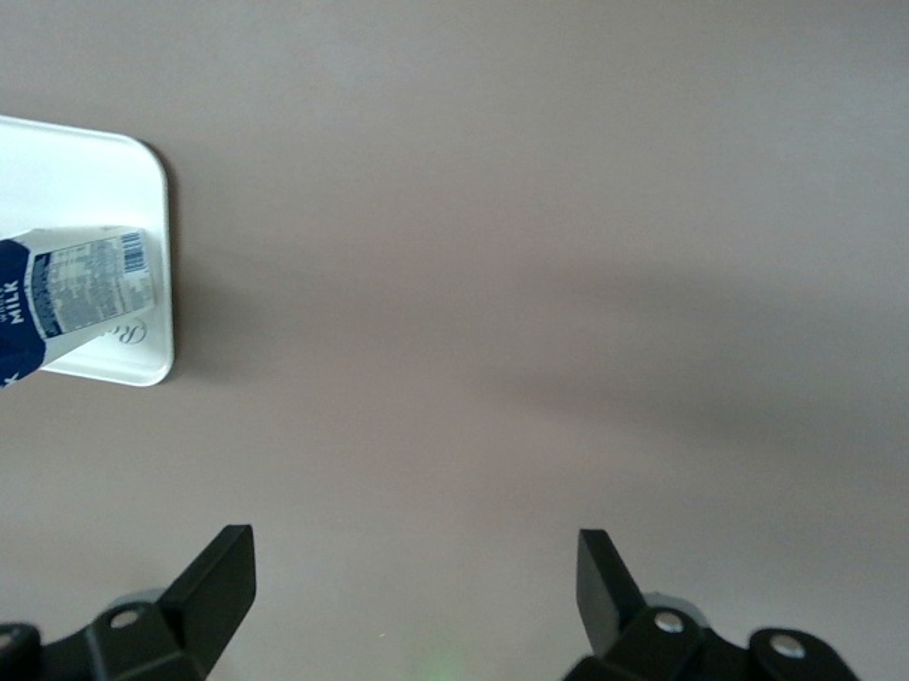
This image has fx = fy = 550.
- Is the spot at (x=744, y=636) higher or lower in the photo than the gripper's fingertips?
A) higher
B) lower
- B
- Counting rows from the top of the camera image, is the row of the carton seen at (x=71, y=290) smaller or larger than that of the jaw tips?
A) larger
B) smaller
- B
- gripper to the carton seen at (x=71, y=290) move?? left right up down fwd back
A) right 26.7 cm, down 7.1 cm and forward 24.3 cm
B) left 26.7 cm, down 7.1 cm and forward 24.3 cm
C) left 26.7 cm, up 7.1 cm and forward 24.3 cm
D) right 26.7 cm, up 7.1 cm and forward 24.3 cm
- C
